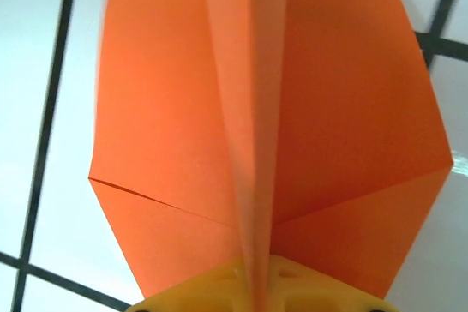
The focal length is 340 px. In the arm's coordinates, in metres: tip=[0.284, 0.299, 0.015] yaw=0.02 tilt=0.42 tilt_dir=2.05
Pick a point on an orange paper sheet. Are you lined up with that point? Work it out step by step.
Orange paper sheet: pixel (269, 123)
Where the gripper would land: (260, 269)
Gap right in the picture ≈ 0.003 m
Gap up in the picture ≈ 0.041 m
Picture right, in the arm's axes = (cos(yaw), sin(yaw)) = (cos(0.02), sin(0.02)) = (1.000, 0.020)
Picture up, in the arm's axes = (-sin(yaw), cos(yaw)) = (-0.020, 1.000)
Move = gap right × picture right + gap up × picture up = 0.003 × (1.000, 0.020) + 0.041 × (-0.020, 1.000) = (0.002, 0.041) m
New position = tip + move = (0.284, 0.299) + (0.002, 0.041) = (0.286, 0.340) m
Distance to move = √(0.002² + 0.041²) = 0.041 m
Lined up (within 0.02 m)? 0.041 ≥ 0.02, so no
